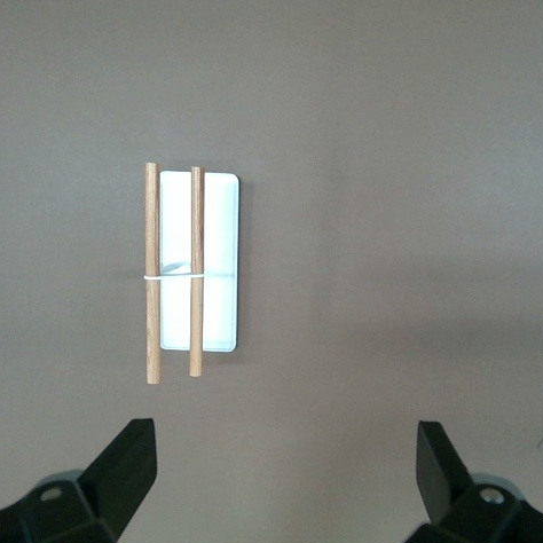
Left or right: where is the rods near (x=152, y=270) relative to the jaws? Left
How far forward is the rods near (x=152, y=270), measured from the fingertips along where the gripper points in inches? Around 12.5 in
